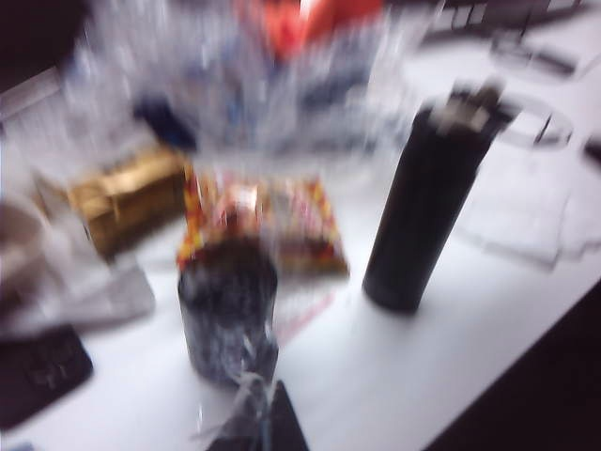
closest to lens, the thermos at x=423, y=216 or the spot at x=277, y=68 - The thermos at x=423, y=216.
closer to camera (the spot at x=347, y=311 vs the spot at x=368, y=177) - The spot at x=347, y=311.
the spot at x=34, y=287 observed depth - 400 millimetres.
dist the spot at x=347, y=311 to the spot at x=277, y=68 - 300 millimetres.
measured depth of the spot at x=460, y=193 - 345 millimetres.
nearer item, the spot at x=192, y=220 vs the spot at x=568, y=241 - The spot at x=192, y=220.
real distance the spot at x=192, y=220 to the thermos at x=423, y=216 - 231 millimetres.
